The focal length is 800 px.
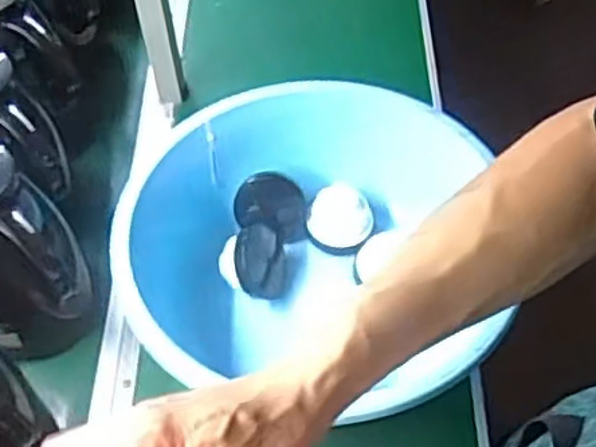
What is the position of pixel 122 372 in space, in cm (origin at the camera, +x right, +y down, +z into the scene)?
(-17.6, 14.9, 80.3)

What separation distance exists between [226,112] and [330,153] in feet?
0.431

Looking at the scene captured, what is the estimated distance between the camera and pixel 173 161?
2.675 ft

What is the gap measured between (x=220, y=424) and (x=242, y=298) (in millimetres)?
457

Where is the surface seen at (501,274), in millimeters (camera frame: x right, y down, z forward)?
(105, 26, 419)

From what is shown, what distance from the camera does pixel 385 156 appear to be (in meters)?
0.908

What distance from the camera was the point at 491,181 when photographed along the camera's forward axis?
16.59 inches

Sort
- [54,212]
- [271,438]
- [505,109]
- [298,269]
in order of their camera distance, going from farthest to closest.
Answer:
[505,109] > [298,269] > [54,212] > [271,438]

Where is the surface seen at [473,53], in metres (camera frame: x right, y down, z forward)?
(0.507, -0.494, 2.346)

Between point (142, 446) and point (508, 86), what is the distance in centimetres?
213.8

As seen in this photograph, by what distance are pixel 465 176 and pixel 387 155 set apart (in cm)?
10.5

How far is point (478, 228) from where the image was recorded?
416mm

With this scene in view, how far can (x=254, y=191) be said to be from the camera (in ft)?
2.875

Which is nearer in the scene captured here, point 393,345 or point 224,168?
point 393,345

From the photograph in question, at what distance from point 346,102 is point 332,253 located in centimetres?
16.2

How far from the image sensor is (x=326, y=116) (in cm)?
86.3

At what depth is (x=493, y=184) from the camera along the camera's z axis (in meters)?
0.420

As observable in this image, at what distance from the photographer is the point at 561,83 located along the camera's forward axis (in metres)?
2.338

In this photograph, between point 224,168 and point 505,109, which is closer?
point 224,168

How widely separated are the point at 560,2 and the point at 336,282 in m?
1.769

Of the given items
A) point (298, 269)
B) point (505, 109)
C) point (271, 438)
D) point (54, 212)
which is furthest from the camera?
point (505, 109)

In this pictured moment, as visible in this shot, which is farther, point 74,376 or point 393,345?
point 74,376

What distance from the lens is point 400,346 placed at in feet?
1.327
